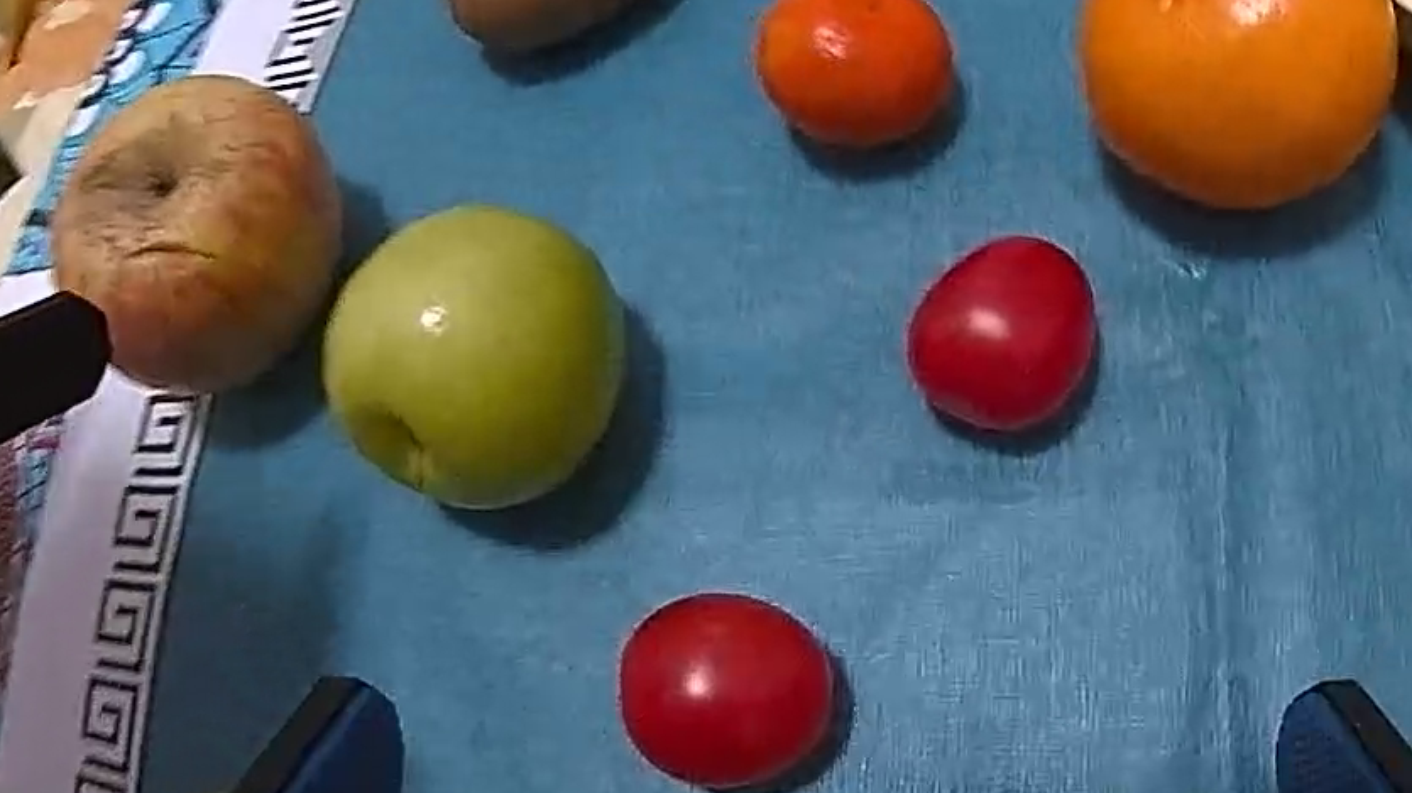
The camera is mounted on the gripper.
- With the origin at the green apple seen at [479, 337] and x increasing to the right in the image, is the red tomato seen at [724, 689]'s x coordinate positive or negative?
[1] negative
[2] positive
- [2]
- Suppose the picture is mirrored top-to-bottom. Is the red tomato seen at [724, 689] then to the left or right of the green apple?
[1] right
[2] left
- [1]
